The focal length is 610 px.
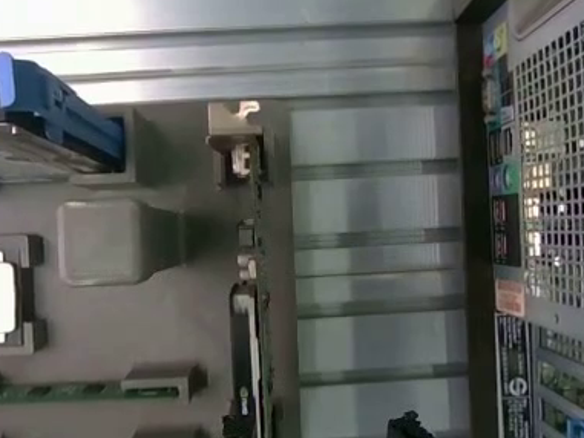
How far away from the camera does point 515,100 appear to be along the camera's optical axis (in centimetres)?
29.5

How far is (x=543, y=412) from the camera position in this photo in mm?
319

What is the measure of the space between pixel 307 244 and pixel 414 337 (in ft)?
0.272

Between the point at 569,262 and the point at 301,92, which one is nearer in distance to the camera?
the point at 569,262

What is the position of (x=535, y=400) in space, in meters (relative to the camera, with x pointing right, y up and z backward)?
(0.136, -0.101, -0.329)

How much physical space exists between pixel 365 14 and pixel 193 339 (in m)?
0.210

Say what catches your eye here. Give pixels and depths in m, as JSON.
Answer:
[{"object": "gpu", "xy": [250, 284], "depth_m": 0.273}]

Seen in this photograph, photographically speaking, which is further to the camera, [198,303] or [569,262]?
[198,303]

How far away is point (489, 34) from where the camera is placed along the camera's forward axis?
0.323 m

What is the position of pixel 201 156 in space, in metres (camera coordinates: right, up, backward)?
(-0.051, 0.035, -0.344)

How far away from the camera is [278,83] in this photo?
350mm

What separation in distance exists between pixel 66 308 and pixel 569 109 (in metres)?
0.274

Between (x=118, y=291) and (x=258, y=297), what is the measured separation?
0.361 feet

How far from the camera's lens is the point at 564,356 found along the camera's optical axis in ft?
0.838

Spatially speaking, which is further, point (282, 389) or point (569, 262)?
point (282, 389)

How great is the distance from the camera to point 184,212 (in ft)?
1.126

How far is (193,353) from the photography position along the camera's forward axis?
0.341 m

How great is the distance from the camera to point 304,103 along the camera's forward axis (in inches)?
13.80
